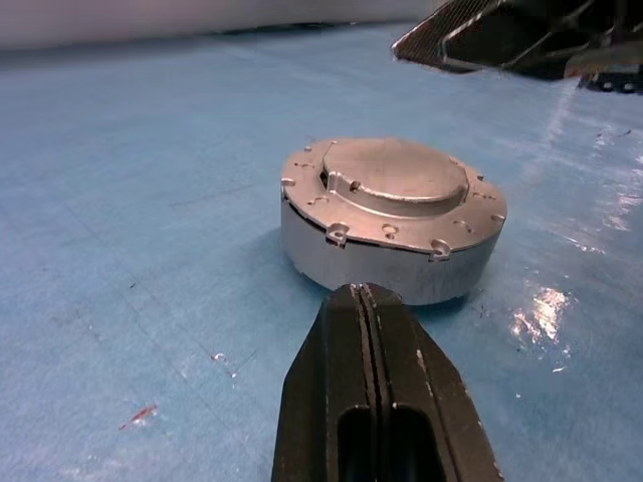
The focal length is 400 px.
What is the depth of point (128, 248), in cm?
17.9
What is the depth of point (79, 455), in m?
0.105
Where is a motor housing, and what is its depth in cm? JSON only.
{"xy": [392, 262], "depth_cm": 14.0}
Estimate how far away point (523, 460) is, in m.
0.113
